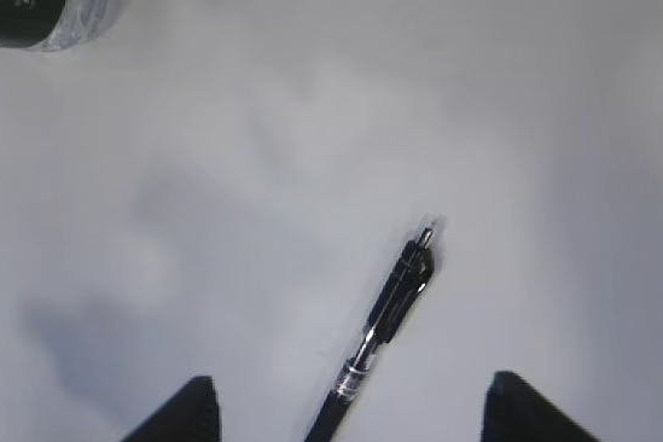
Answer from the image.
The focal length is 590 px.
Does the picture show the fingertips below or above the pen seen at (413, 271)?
Below.
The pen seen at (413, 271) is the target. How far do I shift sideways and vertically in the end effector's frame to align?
3.1 centimetres to the right, 3.4 centimetres down.
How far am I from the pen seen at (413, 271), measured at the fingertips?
13.8 centimetres.
